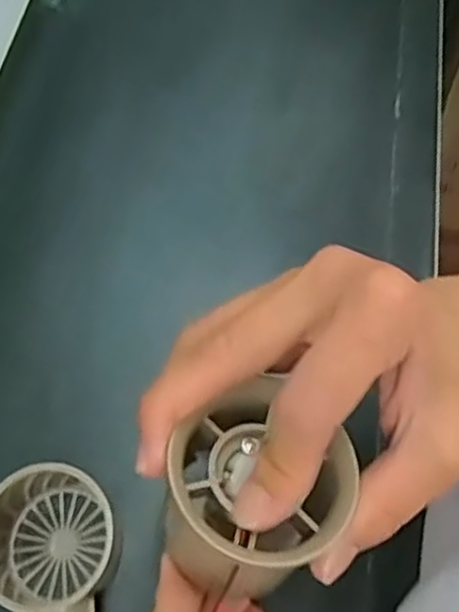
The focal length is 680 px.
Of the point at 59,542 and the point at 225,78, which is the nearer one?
the point at 59,542

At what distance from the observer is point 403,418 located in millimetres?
211

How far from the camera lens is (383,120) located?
0.454 metres

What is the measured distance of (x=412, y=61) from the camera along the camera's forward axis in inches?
18.22

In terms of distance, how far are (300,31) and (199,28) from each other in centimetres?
7.5

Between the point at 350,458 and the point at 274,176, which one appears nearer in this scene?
the point at 350,458

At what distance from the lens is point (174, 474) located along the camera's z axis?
202 millimetres

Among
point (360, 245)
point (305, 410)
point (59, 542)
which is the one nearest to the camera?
point (305, 410)

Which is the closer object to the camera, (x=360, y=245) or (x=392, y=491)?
(x=392, y=491)

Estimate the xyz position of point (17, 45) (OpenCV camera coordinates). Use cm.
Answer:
(-14.8, -18.1, 45.0)

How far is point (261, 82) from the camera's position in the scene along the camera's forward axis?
474 millimetres

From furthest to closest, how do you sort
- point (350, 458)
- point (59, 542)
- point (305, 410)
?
point (59, 542)
point (350, 458)
point (305, 410)

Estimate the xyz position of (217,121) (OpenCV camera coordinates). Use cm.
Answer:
(-0.8, -12.9, 46.4)

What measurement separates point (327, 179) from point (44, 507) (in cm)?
26.6

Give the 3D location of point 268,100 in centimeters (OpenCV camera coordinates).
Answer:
(2.8, -14.6, 47.1)

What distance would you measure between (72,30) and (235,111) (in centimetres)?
13.4

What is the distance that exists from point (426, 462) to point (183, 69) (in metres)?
0.355

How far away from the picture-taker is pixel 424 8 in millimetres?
493

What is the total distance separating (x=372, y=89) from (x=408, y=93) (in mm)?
30

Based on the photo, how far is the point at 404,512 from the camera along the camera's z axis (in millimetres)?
208

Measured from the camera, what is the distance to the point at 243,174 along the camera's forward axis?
0.459 meters

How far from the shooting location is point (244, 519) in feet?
0.656
